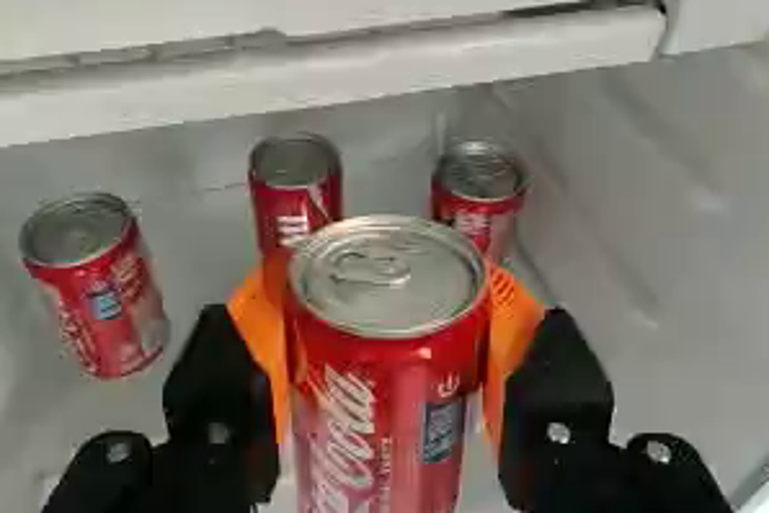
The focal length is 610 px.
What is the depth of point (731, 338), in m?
0.270
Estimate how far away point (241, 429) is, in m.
0.123
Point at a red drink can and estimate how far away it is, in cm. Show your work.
Position in the image: (481, 181)
Edges: (433, 182), (519, 209)
Span in pixels = √((519 − 433)² + (209 − 182)²) = 90 px
Physical span ≈ 5.3 cm
Distance from the camera = focal length × physical span ÷ span in pixels = 610 × 5.3 ÷ 90 = 35.9 cm
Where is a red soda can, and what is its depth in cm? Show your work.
Position in the image: (292, 168)
Edges: (256, 222), (340, 211)
Span in pixels = √((340 − 256)² + (222 − 211)²) = 85 px
Physical span ≈ 5.2 cm
Distance from the camera = focal length × physical span ÷ span in pixels = 610 × 5.2 ÷ 85 = 37.3 cm
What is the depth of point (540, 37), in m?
0.198
